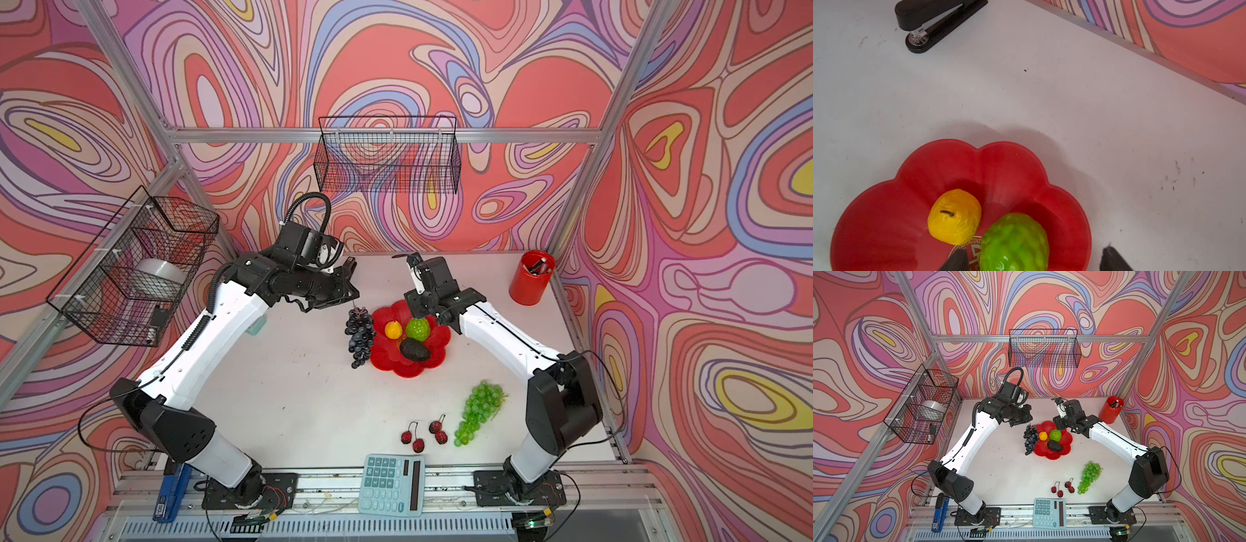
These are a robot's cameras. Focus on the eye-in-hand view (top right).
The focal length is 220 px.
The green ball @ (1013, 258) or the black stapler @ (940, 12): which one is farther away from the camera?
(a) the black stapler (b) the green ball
a
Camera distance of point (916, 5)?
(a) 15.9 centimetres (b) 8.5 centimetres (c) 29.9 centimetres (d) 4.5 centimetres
c
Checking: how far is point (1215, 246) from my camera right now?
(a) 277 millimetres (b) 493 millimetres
a
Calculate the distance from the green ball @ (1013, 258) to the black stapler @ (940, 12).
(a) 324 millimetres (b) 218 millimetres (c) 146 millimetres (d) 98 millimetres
a
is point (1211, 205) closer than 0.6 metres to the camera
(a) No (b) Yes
b
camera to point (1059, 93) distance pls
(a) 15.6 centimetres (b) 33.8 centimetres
b
